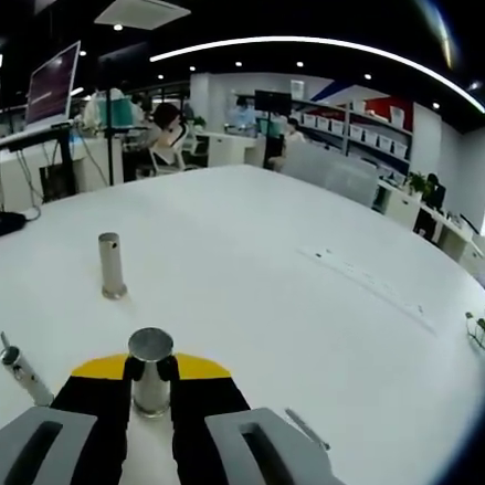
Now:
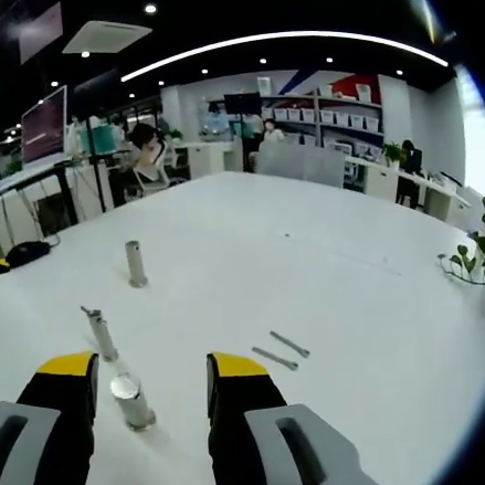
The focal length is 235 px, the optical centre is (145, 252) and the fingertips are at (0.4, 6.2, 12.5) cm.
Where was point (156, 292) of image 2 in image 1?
[133, 307]
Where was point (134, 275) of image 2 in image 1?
[107, 282]
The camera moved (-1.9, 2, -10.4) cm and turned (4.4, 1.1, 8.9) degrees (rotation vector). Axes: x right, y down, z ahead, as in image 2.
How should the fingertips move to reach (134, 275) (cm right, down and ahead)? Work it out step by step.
Same point in image 1: (107, 282)
Lens distortion: small
Corrected for the turn = (107, 282) rotated by (-4.4, -1.1, -8.9) degrees = (108, 307)
Shift in y = 307 − 275 = 32 px
Pixels from centre = 307 − 252 = 55 px
Depth = (focal length × move down − pixels from centre × move ahead) / shift = (235 × 2 − 55 × (-10.4)) / 32 = (470 − (-572)) / 32 = 1042 / 32 = 32.6 cm
Right of the camera = (x − centre x) × depth / focal length = (134 − 145) × 32.6 / 235 = -1.5 cm
Down from the camera = (y − centre y) × depth / focal length = (275 − 252) × 32.6 / 235 = 3.2 cm
From the fingertips = (right, down, depth) − fingertips = (-1.5, 3.2, 32.6) − (0.4, 6.2, 12.5) = (-1.9, -3.0, 20.1) cm
Between the fingers? no
